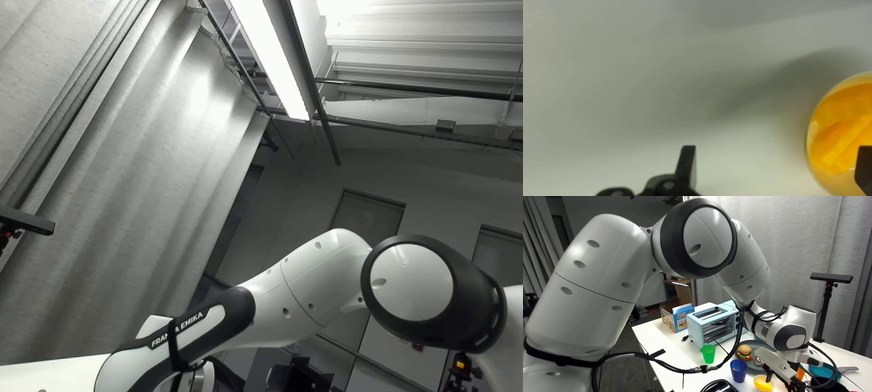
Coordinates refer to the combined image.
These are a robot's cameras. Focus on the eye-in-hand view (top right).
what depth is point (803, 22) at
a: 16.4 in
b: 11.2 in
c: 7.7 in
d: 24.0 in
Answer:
c
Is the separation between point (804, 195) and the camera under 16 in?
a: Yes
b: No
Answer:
a
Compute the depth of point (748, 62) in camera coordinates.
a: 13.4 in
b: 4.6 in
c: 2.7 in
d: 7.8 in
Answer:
d
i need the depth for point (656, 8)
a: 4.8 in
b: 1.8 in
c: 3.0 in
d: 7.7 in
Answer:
d
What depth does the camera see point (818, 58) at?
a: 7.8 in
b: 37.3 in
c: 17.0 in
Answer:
a
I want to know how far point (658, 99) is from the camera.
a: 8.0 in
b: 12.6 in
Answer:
a
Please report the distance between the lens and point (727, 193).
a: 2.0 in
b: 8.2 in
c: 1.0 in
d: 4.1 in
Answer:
b
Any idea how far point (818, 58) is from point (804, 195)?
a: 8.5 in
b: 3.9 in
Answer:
b
